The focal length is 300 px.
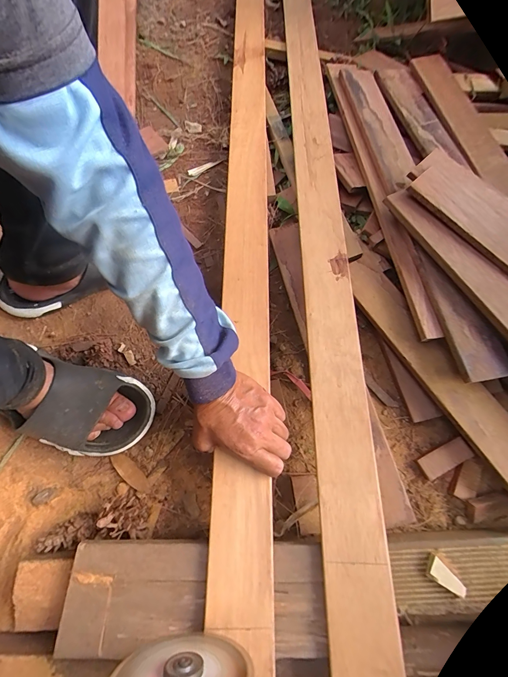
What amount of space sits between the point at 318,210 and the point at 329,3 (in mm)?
772

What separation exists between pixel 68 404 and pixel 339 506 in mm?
336

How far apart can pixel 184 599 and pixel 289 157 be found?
2.083 ft

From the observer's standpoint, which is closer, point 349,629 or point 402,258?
point 349,629

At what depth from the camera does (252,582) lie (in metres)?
0.297

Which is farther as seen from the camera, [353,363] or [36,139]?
[353,363]

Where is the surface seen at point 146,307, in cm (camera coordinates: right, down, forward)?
(-9.3, -2.7, 26.3)

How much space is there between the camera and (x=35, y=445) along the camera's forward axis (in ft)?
1.328

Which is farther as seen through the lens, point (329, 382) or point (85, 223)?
point (329, 382)

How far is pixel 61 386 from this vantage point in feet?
1.206

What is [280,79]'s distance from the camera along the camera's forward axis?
0.638 metres

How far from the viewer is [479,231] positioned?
1.356ft

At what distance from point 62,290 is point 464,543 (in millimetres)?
608

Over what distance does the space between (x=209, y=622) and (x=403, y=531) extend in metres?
0.245

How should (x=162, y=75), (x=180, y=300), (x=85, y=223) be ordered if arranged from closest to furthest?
(x=85, y=223), (x=180, y=300), (x=162, y=75)

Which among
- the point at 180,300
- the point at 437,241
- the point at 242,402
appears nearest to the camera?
the point at 180,300

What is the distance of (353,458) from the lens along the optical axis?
0.338 metres

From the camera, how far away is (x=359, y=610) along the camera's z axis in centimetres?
28.8

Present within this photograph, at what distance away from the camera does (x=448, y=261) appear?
408 millimetres

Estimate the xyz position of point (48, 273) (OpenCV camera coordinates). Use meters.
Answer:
(-0.271, -0.086, 0.400)

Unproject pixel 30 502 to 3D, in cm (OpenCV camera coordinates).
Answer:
(-27.8, 20.5, 37.7)

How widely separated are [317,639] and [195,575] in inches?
5.15

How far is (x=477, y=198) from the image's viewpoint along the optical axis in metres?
0.413
